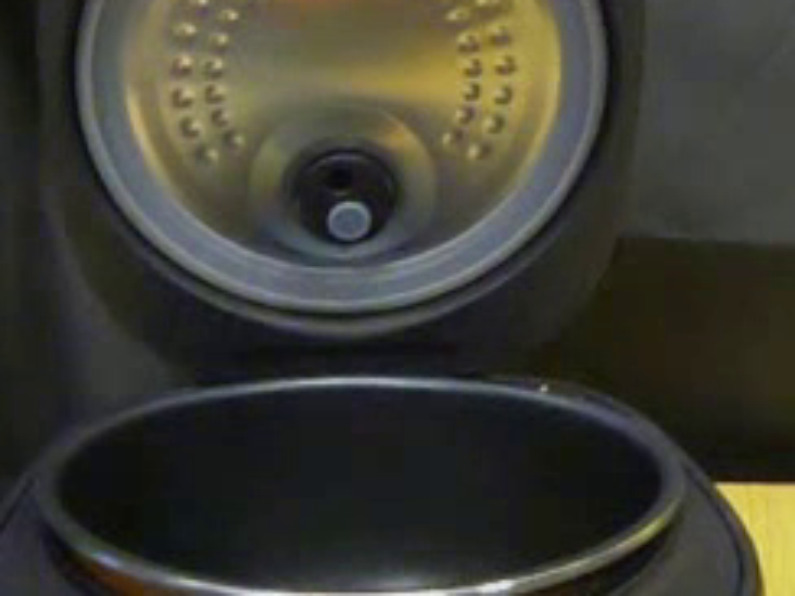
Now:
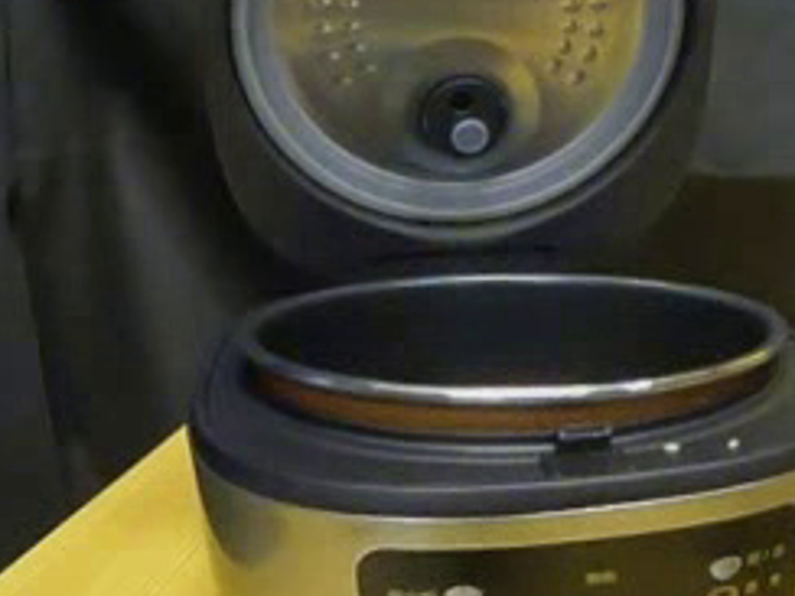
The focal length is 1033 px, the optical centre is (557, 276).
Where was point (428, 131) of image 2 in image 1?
[304, 211]
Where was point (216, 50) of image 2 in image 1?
[68, 110]
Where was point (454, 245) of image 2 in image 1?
[332, 341]
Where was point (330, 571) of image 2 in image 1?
out of view
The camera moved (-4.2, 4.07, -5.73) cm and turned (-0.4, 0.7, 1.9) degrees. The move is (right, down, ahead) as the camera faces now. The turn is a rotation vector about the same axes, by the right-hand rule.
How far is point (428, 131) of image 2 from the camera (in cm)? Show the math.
Same point in image 1: (304, 211)
Lens distortion: too large to triangulate
Depth: about 42.0 cm
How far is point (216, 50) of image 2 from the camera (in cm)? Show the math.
Same point in image 1: (68, 110)
Lens distortion: too large to triangulate
Depth: about 37.5 cm
